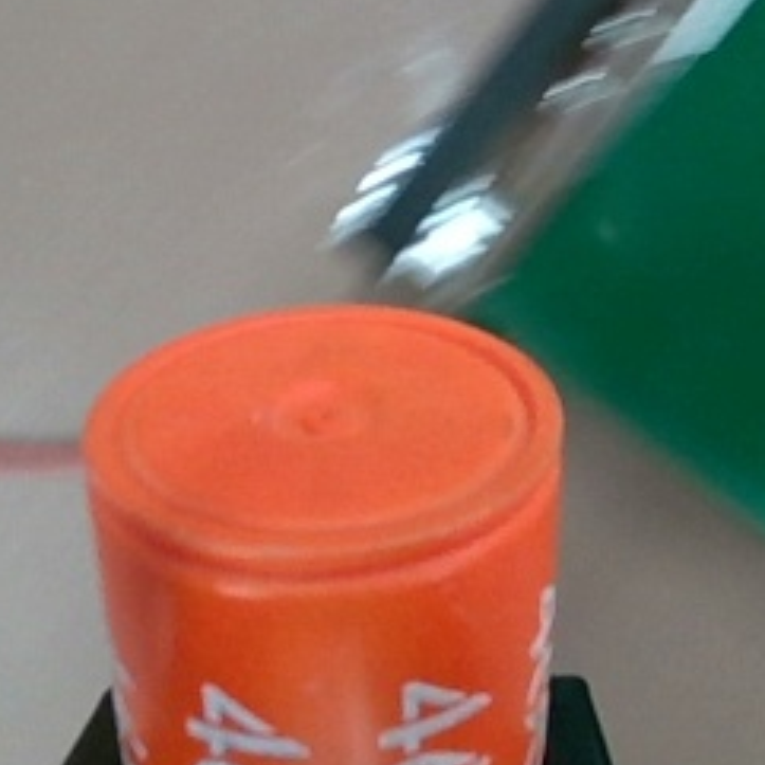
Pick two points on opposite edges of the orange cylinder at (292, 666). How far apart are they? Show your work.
Actual span ≈ 4.0 cm
Edge pixels: (119, 666), (547, 666)
Span in the image = 547 - 119 = 428 px
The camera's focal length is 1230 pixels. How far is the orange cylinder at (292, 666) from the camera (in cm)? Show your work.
Distance = focal length × actual span / span in the image = 1230 × 4.0 / 428 = 11.5 cm
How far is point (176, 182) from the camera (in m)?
0.29
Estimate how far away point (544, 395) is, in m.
0.12
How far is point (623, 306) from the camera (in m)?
0.22
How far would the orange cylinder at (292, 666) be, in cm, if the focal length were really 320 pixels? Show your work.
Distance = focal length × actual span / span in the image = 320 × 4.0 / 428 = 3.0 cm
